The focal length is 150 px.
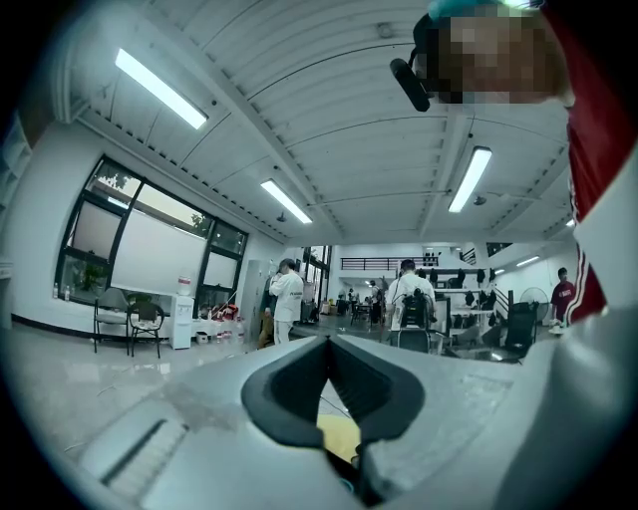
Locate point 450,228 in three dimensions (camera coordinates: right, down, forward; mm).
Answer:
(2927, -663, 2770)

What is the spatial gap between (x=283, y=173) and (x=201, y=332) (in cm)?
301.7

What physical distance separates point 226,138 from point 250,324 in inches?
125.04

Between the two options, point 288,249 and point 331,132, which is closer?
point 331,132

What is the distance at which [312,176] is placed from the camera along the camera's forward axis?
203.4 cm

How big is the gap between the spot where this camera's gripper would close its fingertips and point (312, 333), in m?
3.572

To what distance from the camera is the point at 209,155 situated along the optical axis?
159.9 cm

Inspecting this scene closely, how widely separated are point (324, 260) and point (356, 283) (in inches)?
54.77

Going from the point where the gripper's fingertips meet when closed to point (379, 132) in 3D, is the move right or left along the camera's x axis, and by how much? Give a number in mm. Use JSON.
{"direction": "right", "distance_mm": 598}

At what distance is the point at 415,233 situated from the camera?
3.110 m

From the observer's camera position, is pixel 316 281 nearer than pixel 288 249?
No

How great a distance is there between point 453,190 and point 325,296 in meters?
4.748

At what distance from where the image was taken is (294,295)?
6.616ft

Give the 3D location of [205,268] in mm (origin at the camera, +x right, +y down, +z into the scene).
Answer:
(-2345, 220, 2604)

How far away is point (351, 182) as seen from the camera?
2.066 m

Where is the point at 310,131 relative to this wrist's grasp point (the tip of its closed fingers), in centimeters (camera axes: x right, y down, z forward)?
(-12.6, -142.0, 123.4)

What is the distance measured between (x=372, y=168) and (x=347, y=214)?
1.243 metres

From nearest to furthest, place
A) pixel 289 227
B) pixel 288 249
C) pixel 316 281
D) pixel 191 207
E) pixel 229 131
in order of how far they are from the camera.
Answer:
1. pixel 229 131
2. pixel 191 207
3. pixel 289 227
4. pixel 288 249
5. pixel 316 281

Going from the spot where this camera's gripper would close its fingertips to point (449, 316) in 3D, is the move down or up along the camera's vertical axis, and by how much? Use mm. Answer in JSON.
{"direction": "down", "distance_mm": 601}

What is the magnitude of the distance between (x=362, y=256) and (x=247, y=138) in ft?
15.694

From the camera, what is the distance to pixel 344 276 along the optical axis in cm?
527.1

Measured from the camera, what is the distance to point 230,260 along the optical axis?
3.148 m

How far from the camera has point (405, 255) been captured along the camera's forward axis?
4995mm

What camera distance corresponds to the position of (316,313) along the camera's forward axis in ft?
15.826

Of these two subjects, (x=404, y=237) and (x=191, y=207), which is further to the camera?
(x=404, y=237)

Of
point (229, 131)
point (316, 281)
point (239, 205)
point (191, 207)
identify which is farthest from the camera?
point (316, 281)

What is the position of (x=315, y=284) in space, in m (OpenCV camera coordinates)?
(-0.209, 0.955, 5.261)
